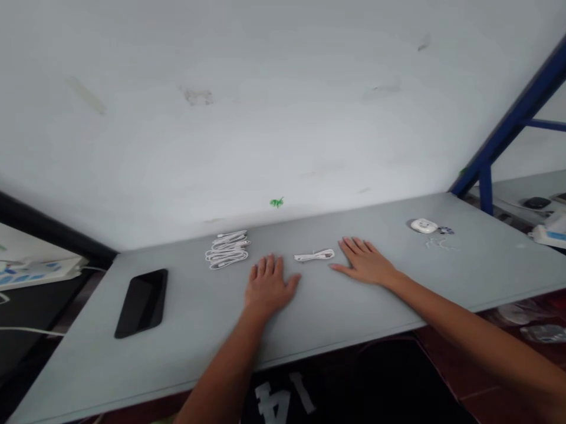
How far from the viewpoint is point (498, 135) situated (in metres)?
0.431

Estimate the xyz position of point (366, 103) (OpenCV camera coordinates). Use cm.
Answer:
(25.0, -42.9, 53.8)

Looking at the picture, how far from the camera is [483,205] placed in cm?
52.6

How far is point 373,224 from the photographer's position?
1.758 ft

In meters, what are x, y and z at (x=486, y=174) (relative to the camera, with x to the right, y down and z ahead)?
(0.593, -0.145, 0.498)

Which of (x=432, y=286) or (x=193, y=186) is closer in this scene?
(x=432, y=286)

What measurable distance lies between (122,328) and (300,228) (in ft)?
1.573

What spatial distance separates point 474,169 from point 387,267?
49.6cm

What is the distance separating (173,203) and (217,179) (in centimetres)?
16.7

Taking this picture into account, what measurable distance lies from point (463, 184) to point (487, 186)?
6.0 cm

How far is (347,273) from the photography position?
0.400m

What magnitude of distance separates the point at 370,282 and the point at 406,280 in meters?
0.067

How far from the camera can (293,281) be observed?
41.6cm

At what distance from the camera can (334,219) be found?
58.3cm

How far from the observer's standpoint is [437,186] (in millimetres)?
590

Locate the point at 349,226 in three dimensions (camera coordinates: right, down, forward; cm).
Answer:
(20.0, 5.9, 54.6)

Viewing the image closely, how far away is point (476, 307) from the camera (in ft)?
1.255

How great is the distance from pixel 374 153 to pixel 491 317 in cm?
115.3

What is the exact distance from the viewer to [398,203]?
1.937 ft
